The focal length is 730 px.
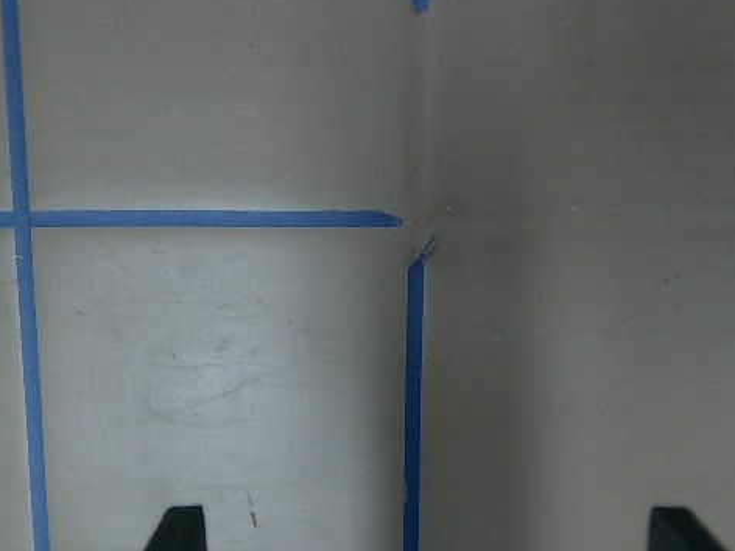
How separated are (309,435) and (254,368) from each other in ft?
0.181

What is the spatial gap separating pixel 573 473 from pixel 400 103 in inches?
10.20

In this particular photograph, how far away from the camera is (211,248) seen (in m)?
0.442

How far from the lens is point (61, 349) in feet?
1.472

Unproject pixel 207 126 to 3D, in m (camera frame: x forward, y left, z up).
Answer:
(0.432, 0.095, 0.088)

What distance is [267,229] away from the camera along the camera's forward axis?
44.2 centimetres

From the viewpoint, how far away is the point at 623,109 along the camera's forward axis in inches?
17.25

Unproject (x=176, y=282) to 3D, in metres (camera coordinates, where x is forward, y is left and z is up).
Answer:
(0.445, 0.117, -0.004)

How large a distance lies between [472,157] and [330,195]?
3.46 inches

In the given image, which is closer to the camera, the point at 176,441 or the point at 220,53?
the point at 220,53

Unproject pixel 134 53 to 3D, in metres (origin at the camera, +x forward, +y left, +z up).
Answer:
(0.425, 0.136, 0.129)

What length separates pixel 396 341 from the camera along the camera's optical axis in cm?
45.3

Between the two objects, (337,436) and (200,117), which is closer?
(200,117)

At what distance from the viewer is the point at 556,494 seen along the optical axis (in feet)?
1.545

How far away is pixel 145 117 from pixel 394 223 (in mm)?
160

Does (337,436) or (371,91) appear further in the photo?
(337,436)

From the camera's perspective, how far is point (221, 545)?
46.9cm

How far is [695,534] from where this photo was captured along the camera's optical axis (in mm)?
122

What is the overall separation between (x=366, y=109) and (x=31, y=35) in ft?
0.652

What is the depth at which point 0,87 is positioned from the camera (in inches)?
16.76

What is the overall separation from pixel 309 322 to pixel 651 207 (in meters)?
0.221
